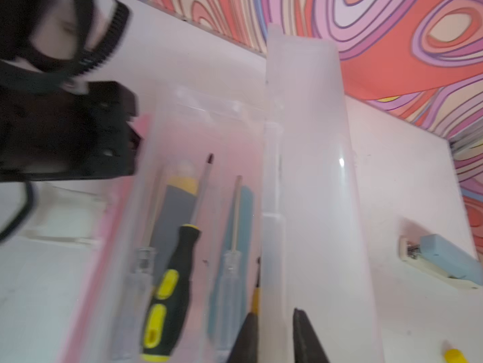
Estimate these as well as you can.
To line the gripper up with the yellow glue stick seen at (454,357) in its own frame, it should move 28.7 cm right and 28.2 cm down.
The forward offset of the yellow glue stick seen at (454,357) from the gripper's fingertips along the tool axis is 14.2 cm.
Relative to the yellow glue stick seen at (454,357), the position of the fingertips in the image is higher.
